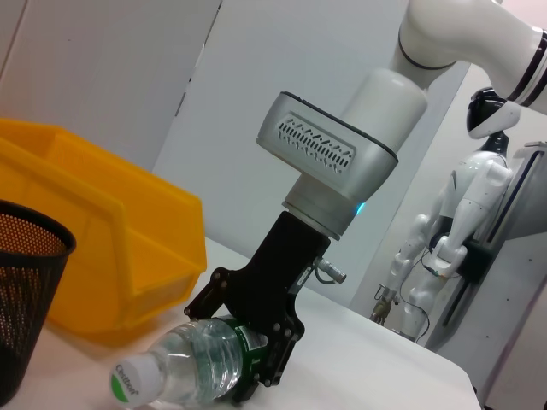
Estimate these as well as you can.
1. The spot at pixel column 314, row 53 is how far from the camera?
Around 82.7 cm
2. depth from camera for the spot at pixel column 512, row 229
Around 187.3 cm
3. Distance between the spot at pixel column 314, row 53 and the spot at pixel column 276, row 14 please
Around 8.9 cm
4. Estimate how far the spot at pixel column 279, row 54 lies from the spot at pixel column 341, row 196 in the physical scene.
Around 48.3 cm
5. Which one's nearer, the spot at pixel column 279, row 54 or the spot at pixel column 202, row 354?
The spot at pixel column 202, row 354
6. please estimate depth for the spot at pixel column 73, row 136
Around 55.9 cm
